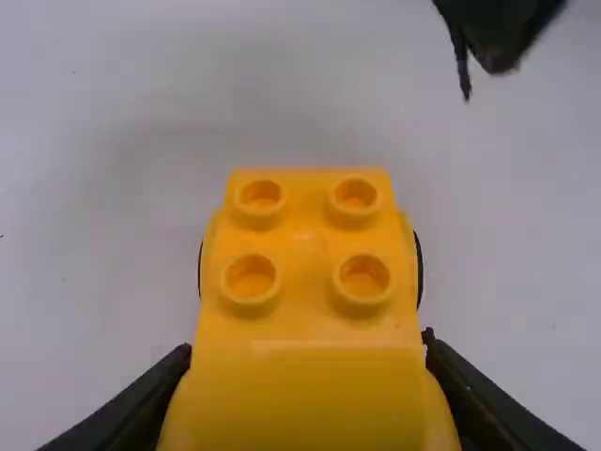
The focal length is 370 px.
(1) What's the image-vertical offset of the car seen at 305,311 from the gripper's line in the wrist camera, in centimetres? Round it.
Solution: 4 cm up.
